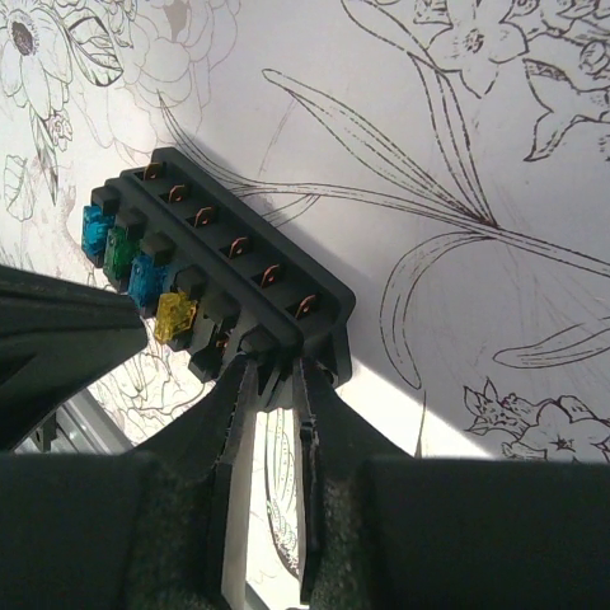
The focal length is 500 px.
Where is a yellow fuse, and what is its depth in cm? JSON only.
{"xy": [177, 310], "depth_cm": 15.3}
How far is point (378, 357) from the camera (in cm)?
15.0
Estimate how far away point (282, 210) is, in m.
0.160
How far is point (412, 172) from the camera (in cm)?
12.6
